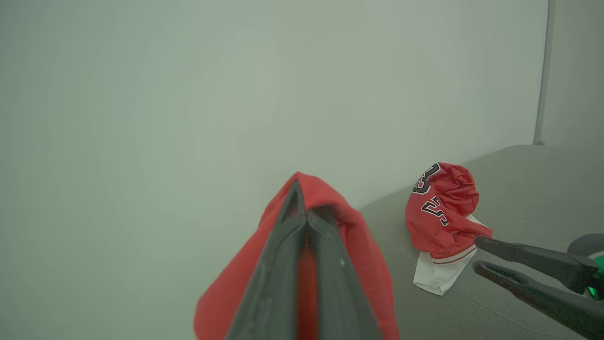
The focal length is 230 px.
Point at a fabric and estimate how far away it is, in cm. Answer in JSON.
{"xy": [443, 228], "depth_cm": 45.6}
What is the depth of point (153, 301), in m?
0.569
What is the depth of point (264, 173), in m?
0.623
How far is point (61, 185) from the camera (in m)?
0.430
